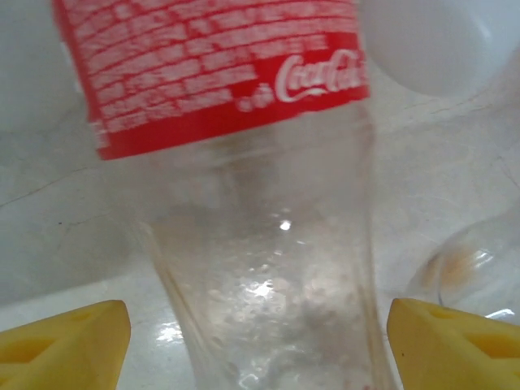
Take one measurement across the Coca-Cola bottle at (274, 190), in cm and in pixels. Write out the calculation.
Actual size ≈ 9.2 cm
Edges: (118, 202), (368, 183)
Apparent size = √((368 - 118)² + (202 - 183)²) = 251 px
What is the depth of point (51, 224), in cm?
10.0
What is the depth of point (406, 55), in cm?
11.8
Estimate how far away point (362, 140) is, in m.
0.121
